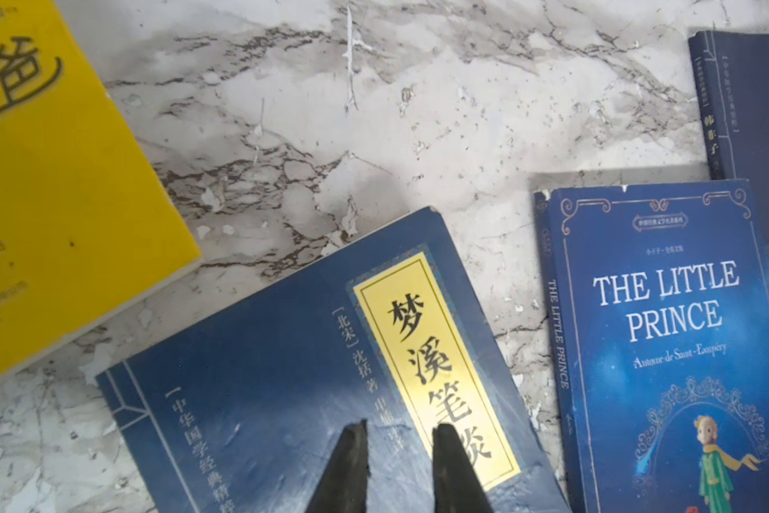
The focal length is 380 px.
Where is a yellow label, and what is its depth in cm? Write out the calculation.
Pixel: (400, 299)
Opposite edges: (388, 269), (486, 489)
Apparent size = √((486 − 388)² + (489 − 269)²) = 241 px
True size ≈ 8.6 cm
Distance = focal length × true size ÷ apparent size = 380 × 8.6 ÷ 241 = 13.6 cm
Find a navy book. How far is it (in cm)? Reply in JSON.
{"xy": [366, 339], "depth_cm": 14.0}
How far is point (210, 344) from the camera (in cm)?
13.0
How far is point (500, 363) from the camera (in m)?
0.148
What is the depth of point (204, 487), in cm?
12.4
